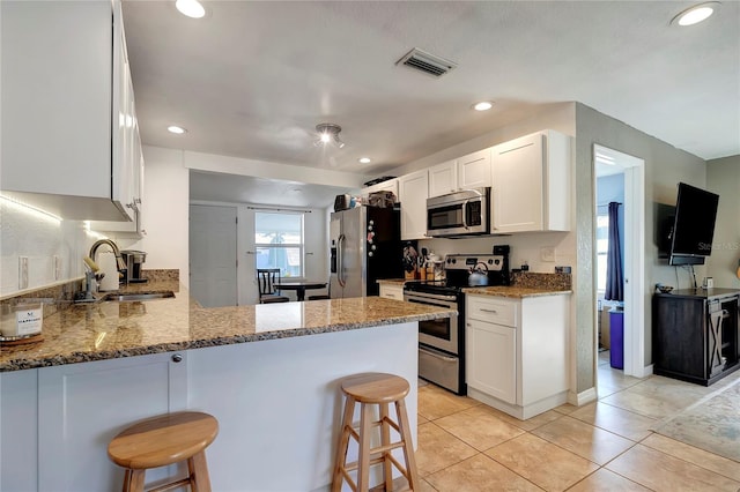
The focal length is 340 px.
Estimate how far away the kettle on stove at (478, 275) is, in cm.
319.5
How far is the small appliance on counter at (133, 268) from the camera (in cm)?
337.7
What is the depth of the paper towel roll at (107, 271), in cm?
270.5
